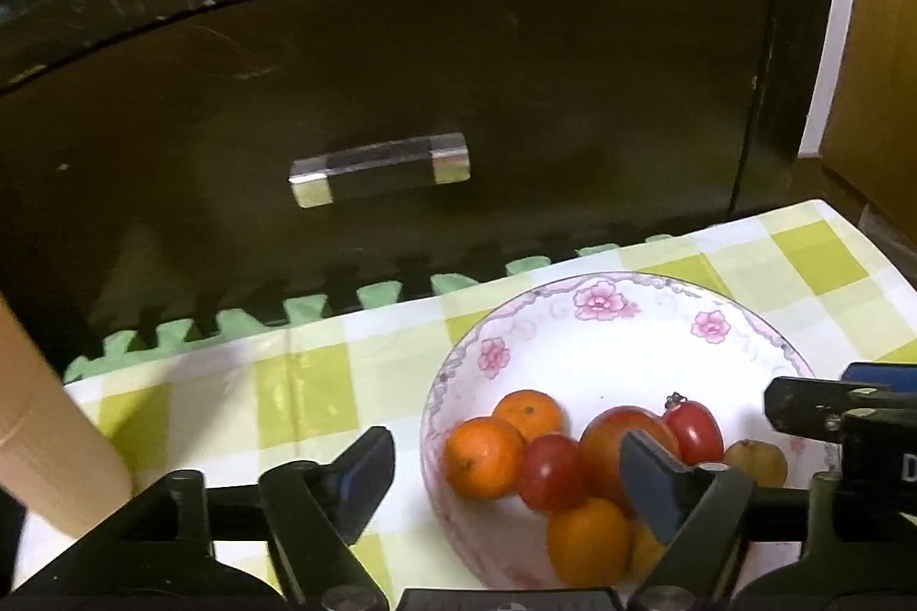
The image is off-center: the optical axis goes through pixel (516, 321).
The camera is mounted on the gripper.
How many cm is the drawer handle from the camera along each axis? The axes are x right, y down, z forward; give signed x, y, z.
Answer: [-4.9, -7.7, 26.0]
